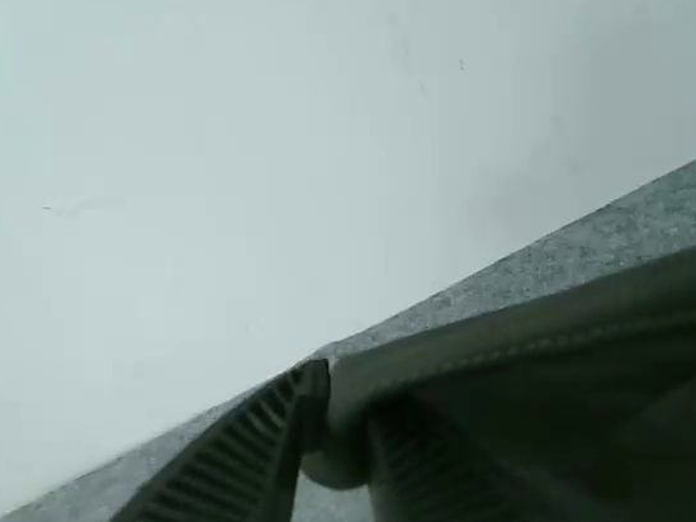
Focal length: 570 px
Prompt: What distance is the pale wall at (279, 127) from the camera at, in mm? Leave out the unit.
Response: 317

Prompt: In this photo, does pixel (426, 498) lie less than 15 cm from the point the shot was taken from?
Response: yes

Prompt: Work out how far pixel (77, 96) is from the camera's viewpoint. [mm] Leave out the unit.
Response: 301

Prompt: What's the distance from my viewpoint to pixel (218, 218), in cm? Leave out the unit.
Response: 34.7

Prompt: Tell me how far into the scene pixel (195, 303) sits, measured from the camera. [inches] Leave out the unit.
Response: 15.1

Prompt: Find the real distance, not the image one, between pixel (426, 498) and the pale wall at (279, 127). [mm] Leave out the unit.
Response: 259

